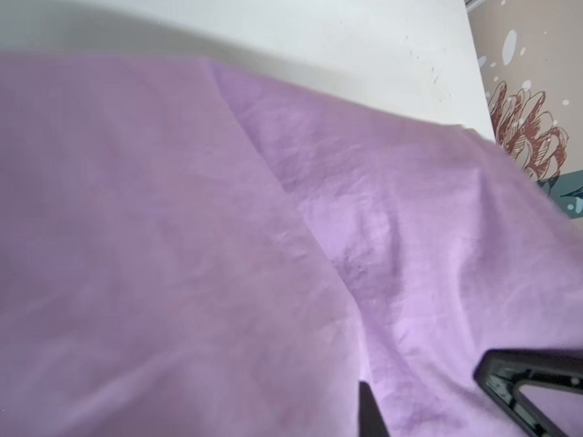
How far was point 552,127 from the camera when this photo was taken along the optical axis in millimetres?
592

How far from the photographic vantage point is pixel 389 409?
0.126 metres

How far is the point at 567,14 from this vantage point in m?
0.553

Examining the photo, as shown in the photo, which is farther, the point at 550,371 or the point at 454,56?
the point at 454,56

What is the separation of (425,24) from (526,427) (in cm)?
59.1

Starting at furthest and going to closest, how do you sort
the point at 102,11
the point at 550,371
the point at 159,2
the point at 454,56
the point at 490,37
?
the point at 490,37
the point at 454,56
the point at 159,2
the point at 102,11
the point at 550,371

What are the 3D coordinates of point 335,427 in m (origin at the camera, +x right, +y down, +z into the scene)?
(0.010, 0.044, 0.074)

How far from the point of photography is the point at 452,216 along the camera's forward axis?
0.138 meters

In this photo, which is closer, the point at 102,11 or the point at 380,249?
the point at 380,249

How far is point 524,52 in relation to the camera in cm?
61.9

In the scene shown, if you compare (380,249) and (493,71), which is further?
(493,71)

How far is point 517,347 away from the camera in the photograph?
0.123 m

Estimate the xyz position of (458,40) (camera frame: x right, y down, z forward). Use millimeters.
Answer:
(331, -329, 599)

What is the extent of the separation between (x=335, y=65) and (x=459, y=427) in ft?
1.202

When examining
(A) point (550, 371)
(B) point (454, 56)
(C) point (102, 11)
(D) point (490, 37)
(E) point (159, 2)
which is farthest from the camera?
(D) point (490, 37)

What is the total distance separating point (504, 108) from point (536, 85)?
0.072m

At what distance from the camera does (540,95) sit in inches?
23.80

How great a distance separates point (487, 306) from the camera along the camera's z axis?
127 mm

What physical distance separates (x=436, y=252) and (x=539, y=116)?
0.689 meters

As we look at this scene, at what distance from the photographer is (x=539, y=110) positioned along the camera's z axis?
1.993ft

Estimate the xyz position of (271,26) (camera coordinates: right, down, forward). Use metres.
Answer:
(-0.019, -0.190, 0.346)

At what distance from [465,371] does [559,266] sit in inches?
2.32

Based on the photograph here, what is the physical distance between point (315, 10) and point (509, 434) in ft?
1.364
